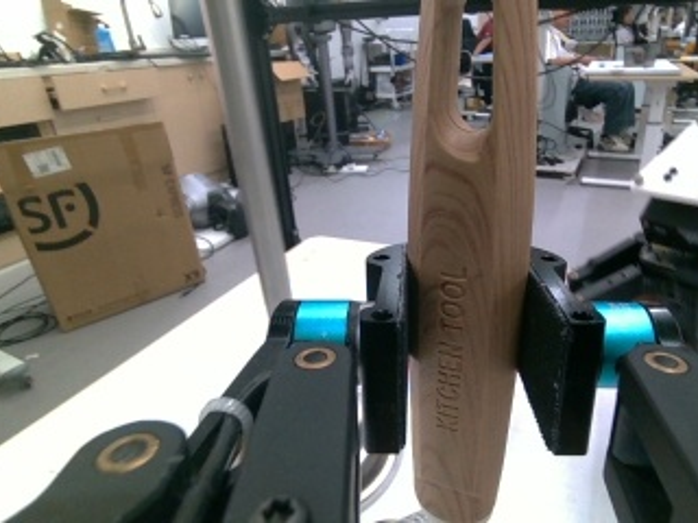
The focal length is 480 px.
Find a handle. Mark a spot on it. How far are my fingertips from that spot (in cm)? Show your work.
Where the fingertips would meet: at (455, 292), depth ~ 11.4 cm
Handle: at (470, 210), depth ~ 8.6 cm
Forward = object depth - fingertip depth = 8.6 - 11.4 = -2.8 cm
Right of the fingertips ~ 0.0 cm
Down from the fingertips ~ -1.7 cm
Straight-line distance = sqrt(forward**2 + right**2 + down**2) = sqrt((-2.8)**2 + 0.0**2 + (-1.7)**2) = 3.3 cm
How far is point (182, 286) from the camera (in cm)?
194.7
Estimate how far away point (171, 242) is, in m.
1.856
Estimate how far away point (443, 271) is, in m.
0.091
